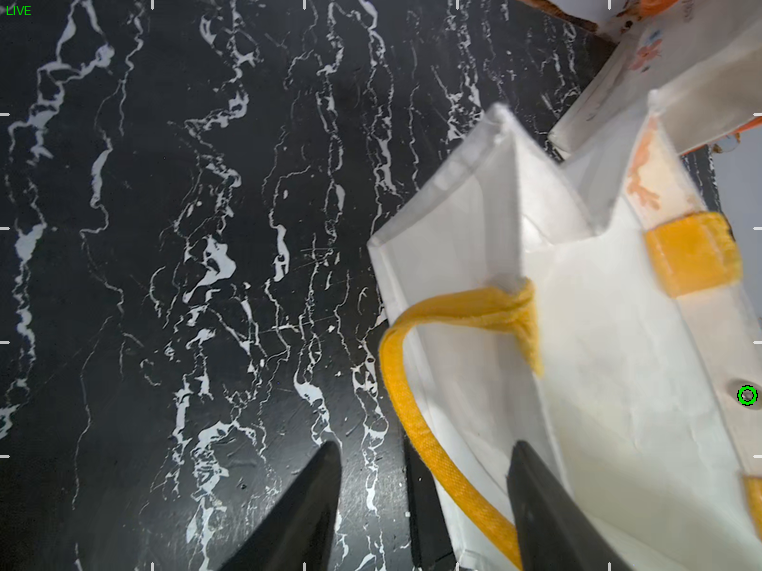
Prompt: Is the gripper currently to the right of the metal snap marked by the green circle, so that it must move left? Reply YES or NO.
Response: NO

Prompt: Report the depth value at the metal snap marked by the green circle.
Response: 17.6 centimeters

